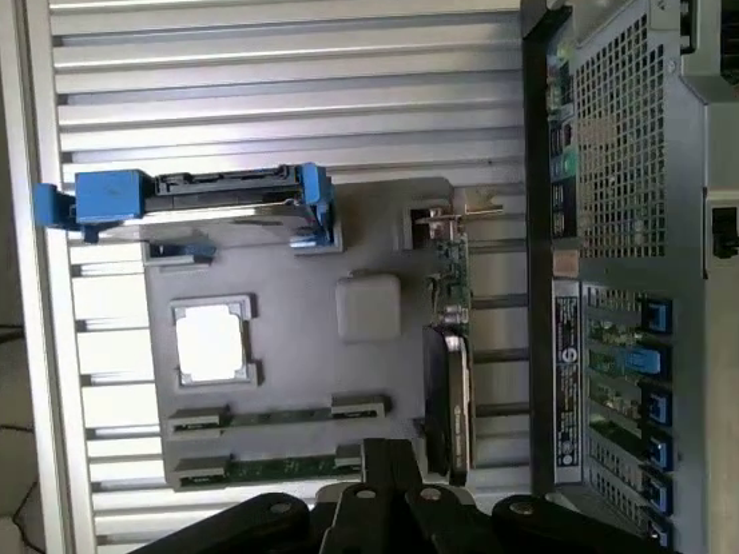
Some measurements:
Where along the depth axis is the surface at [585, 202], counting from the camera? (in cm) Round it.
about 31 centimetres
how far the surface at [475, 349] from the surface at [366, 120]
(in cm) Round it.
about 18 centimetres
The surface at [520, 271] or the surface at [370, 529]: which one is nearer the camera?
the surface at [370, 529]
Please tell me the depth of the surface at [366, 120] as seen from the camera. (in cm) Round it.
about 38 centimetres
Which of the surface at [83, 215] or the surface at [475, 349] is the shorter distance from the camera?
the surface at [83, 215]
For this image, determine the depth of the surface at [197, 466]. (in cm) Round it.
about 35 centimetres
